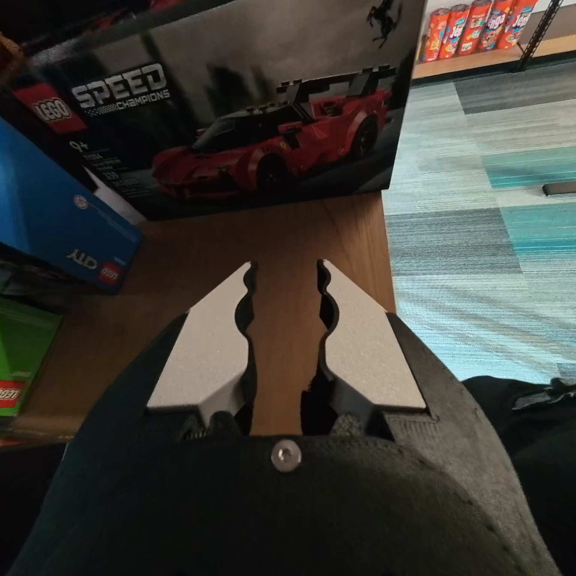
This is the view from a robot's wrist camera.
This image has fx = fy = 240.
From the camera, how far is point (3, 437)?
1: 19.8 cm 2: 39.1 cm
1
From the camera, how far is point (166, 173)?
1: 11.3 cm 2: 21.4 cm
2
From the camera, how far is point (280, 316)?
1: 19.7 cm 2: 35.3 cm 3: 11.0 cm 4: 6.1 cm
1
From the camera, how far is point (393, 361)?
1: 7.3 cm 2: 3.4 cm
1
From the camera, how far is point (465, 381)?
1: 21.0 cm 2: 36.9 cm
2
